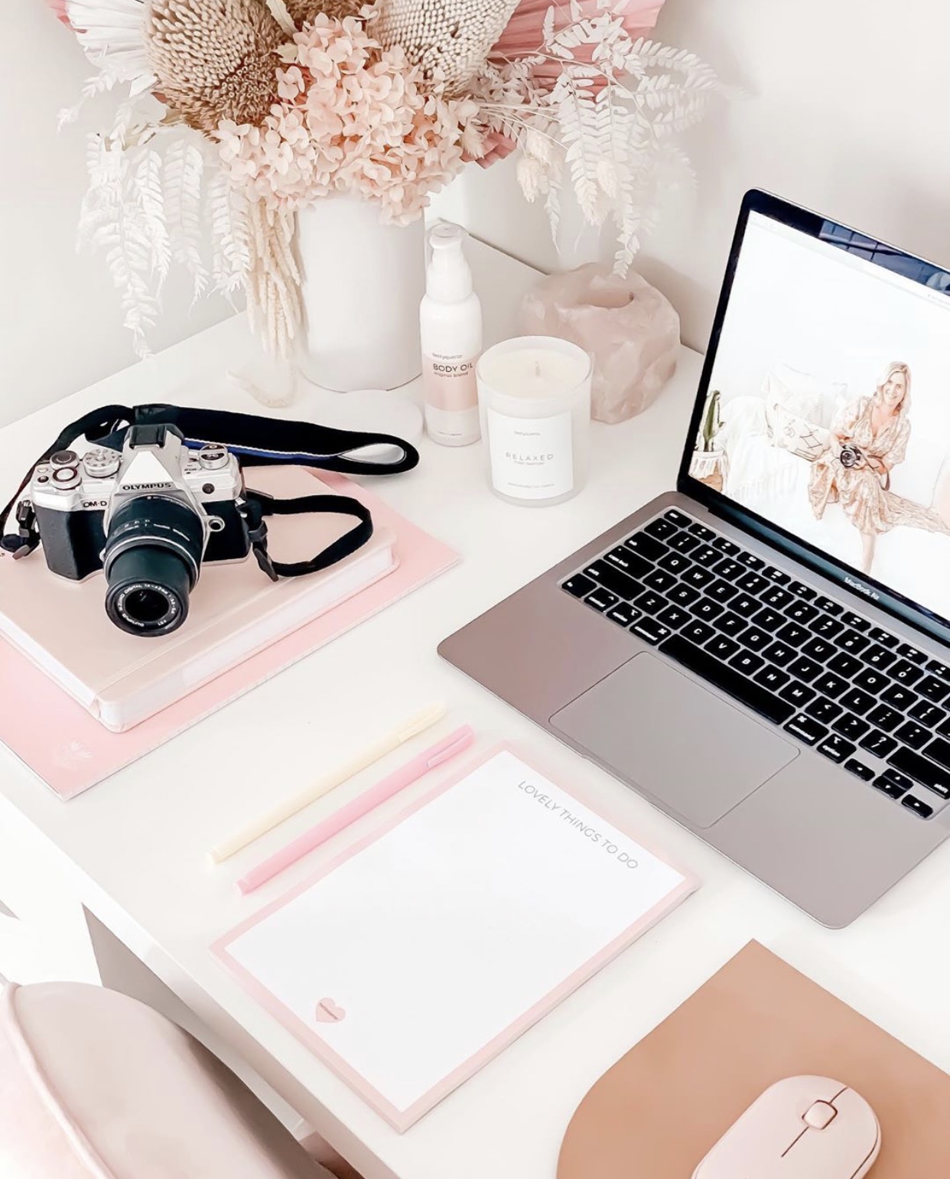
[INFO] the pink stone decor object at 610,333 camera depth: 1.34 m
[INFO] the notepad at 451,932 depth: 1.07 m
[INFO] farther of the spot at pixel 23,226 and the pink pen at 359,808: the spot at pixel 23,226
[INFO] true distance the pink pen at 359,808 to the pink stone decor object at 610,333: 0.38 m
[INFO] camera range to the olympus camera at 141,520: 1.15 m
